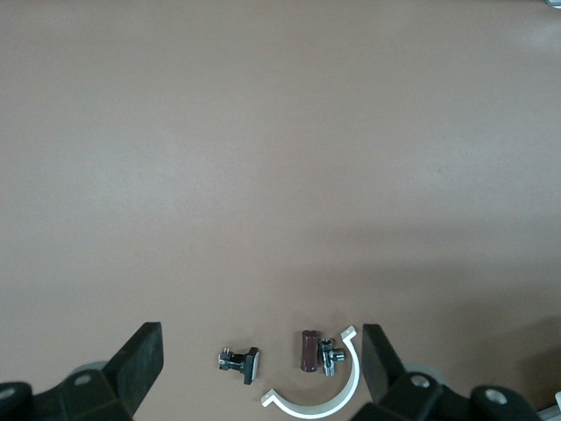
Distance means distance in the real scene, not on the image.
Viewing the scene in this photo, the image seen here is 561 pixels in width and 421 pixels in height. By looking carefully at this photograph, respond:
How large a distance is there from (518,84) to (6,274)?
921mm

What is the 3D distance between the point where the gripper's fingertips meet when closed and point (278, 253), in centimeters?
41.0

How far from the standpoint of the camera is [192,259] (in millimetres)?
570

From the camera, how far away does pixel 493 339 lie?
1.935 feet

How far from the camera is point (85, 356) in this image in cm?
57.1

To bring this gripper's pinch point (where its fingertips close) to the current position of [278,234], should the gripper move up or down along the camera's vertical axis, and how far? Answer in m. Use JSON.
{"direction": "up", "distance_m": 0.028}

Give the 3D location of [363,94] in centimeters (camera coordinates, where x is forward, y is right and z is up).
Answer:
(56.7, 13.4, 20.1)

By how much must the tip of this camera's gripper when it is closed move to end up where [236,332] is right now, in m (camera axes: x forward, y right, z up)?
(0.413, -0.070, -0.139)

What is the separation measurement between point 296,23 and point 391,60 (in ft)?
0.558

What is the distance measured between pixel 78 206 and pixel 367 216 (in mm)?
484

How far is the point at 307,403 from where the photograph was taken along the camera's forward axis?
1.917 feet

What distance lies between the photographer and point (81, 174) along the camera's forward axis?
559mm

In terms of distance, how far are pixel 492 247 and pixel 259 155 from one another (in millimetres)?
431

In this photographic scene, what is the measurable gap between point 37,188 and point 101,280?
0.607 ft

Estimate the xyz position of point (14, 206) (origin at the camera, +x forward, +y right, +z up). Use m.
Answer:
(0.558, -0.446, 0.013)

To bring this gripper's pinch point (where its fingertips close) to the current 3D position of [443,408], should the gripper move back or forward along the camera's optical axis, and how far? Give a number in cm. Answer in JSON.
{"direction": "back", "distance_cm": 6.6}

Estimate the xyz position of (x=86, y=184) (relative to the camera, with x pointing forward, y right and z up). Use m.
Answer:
(0.560, -0.327, 0.049)

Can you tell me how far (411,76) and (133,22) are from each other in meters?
0.469

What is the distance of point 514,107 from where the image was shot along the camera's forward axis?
57.6 cm

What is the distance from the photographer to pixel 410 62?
22.35 inches

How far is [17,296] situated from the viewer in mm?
564

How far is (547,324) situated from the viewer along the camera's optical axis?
1.940 ft
